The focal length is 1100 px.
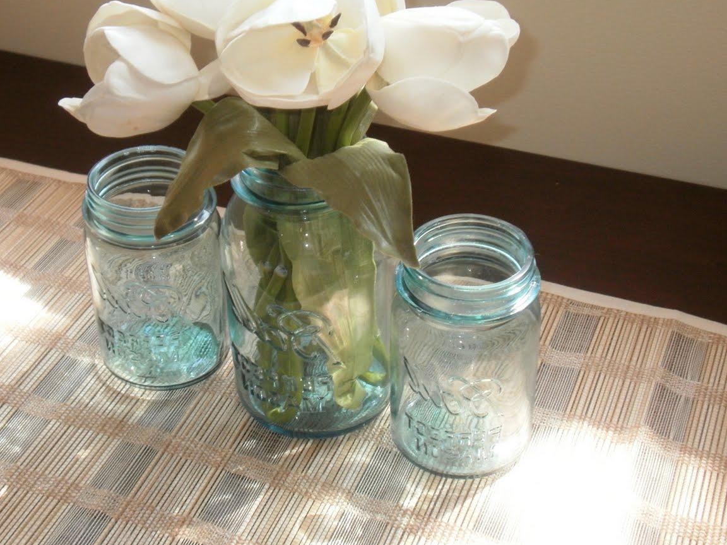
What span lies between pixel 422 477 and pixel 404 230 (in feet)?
0.74

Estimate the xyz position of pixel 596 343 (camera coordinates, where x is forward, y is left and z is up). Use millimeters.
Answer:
(856, -180, -55)

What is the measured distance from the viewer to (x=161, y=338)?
0.82 m

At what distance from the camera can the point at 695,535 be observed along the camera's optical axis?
717mm

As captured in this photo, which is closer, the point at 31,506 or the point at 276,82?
the point at 276,82

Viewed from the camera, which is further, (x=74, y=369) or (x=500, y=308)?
(x=74, y=369)

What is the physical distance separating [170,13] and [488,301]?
0.82ft

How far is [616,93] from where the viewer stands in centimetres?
105

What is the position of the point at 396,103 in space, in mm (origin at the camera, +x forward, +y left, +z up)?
(596, -18, 92)

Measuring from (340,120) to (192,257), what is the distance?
19 centimetres

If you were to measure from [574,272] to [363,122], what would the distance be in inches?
13.0

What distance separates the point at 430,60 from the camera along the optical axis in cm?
59

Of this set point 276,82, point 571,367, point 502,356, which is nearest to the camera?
point 276,82

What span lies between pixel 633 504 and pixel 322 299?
0.25 metres

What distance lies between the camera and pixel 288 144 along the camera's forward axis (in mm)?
614

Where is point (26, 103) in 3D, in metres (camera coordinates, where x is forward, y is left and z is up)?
(1.14, 0.36, 0.18)

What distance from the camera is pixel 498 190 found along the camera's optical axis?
1.03m

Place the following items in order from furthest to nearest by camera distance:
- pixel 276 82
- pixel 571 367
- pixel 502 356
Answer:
1. pixel 571 367
2. pixel 502 356
3. pixel 276 82

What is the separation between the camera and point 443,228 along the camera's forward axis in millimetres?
712

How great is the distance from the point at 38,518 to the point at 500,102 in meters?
0.62

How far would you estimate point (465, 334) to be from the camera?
0.70 meters

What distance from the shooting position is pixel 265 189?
66 centimetres

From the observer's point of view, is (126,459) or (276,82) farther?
(126,459)
